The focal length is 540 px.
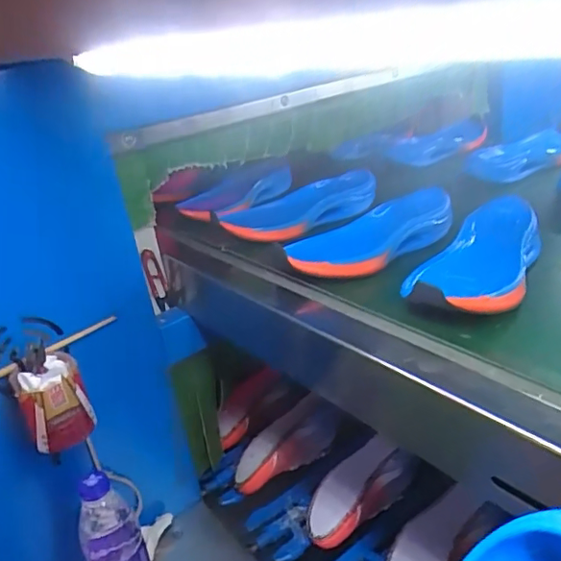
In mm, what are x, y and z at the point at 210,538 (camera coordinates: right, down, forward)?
(-99, 368, 767)

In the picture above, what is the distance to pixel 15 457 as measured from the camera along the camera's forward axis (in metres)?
0.64

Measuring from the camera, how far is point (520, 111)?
1.07 meters

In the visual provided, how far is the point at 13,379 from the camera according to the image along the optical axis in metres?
0.54

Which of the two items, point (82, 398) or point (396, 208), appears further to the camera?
point (396, 208)

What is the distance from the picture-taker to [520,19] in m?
0.89

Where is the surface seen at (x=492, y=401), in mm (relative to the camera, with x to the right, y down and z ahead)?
(146, 83, 371)

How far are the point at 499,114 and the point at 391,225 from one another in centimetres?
60.6

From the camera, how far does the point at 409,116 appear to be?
3.329ft

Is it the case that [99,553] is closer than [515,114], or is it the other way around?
[99,553]

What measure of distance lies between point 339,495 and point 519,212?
456mm

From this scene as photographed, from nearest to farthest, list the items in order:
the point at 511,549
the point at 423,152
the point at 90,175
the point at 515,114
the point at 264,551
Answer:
the point at 511,549, the point at 90,175, the point at 264,551, the point at 423,152, the point at 515,114

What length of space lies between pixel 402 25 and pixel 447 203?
306 millimetres

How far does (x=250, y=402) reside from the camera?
987 millimetres

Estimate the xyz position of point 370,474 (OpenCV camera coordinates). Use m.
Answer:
(0.128, 0.276, 0.769)

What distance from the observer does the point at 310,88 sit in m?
0.75

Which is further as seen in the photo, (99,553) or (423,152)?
(423,152)

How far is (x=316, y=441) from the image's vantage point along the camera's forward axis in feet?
2.87

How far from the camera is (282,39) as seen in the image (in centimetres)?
58.0

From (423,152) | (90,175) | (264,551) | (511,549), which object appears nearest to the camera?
(511,549)

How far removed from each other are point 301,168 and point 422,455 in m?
0.47

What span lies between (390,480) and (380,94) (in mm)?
577

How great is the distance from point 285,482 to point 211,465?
123 mm
